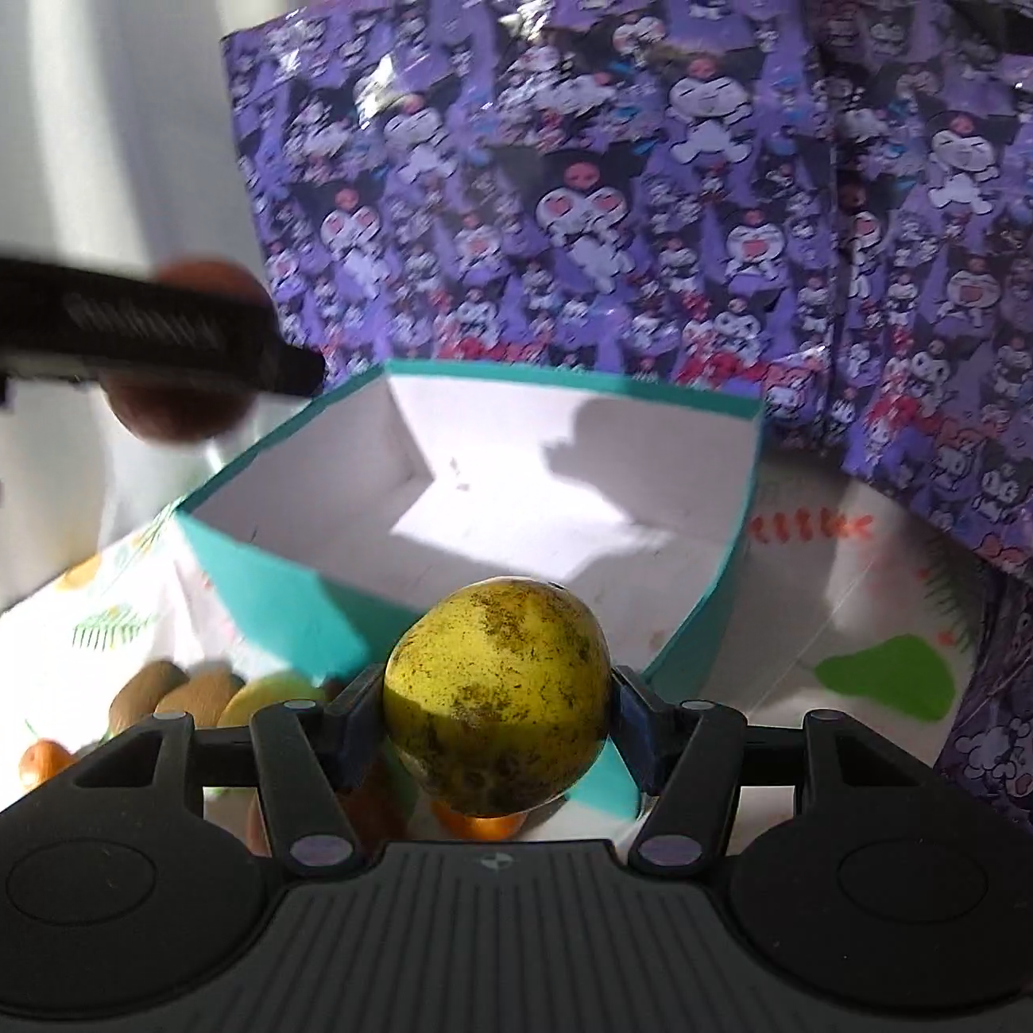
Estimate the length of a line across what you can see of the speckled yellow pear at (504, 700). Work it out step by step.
Physical size ≈ 5.1 cm
Opposite edges: (405, 761), (604, 639)
Apparent size = √((604 − 405)² + (761 − 639)²) = 233 px
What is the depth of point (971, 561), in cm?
30.9
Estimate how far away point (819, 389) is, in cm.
36.7
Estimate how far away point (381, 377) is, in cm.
44.1
